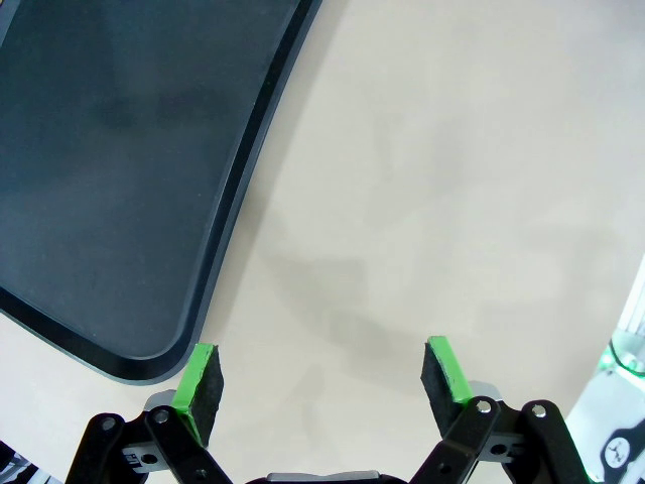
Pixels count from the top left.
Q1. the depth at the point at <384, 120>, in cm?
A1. 19.8 cm.

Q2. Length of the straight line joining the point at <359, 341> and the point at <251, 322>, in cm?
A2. 6.8 cm.

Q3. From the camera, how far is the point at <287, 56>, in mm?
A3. 184 mm.

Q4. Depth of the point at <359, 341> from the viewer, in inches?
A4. 8.8 in.

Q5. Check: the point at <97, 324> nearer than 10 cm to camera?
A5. Nope.

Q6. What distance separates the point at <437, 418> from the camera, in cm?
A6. 11.4 cm.

